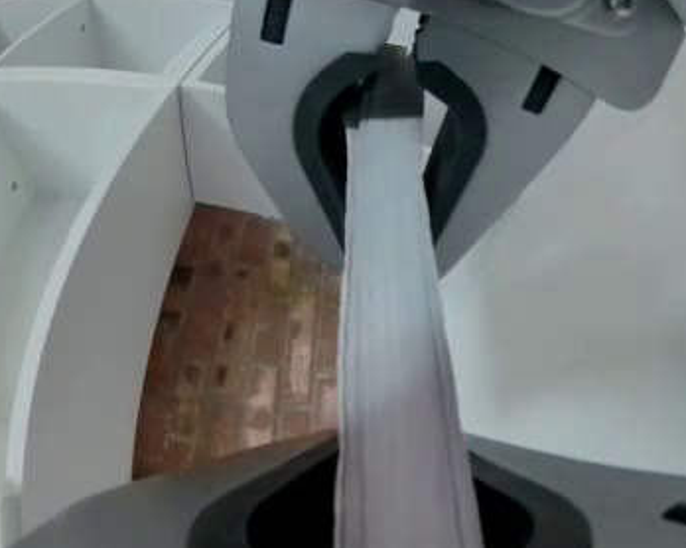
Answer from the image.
Which of point 485,343 and point 318,209 is the camera farther from? point 485,343
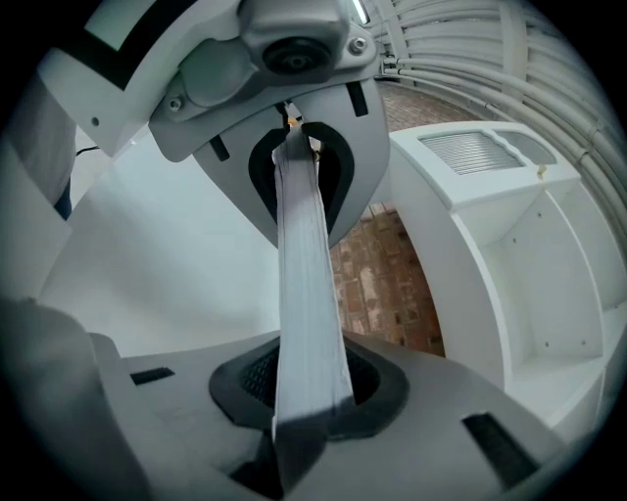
Which of point 338,227 and point 194,249 is the camera farther from? point 194,249
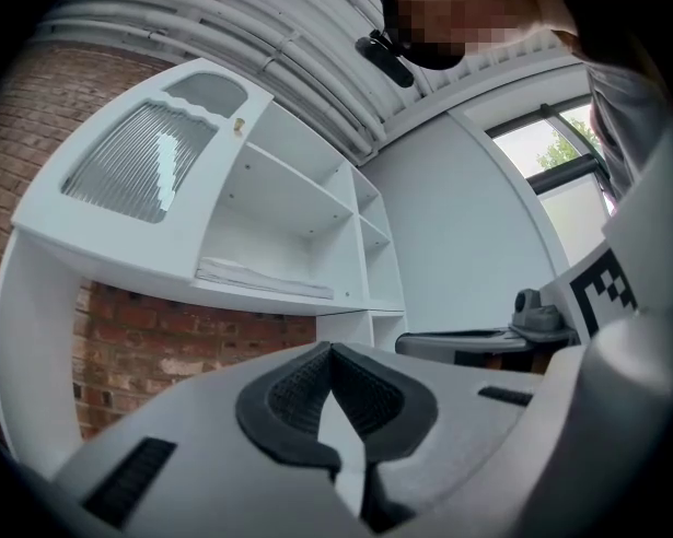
Which of point 270,262 and point 425,268 is the camera farther from? point 425,268
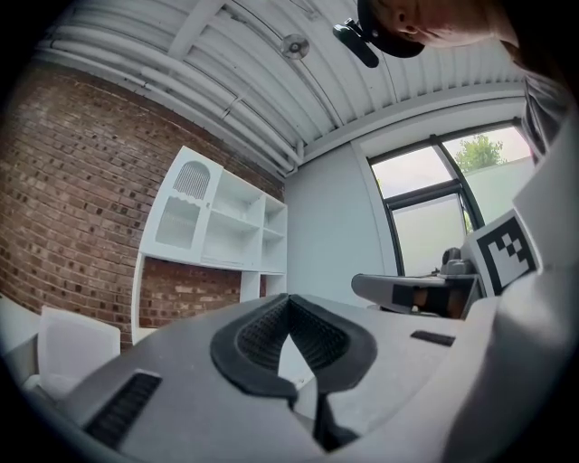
Which of point 175,256 and point 336,113 is the camera farther from? point 336,113
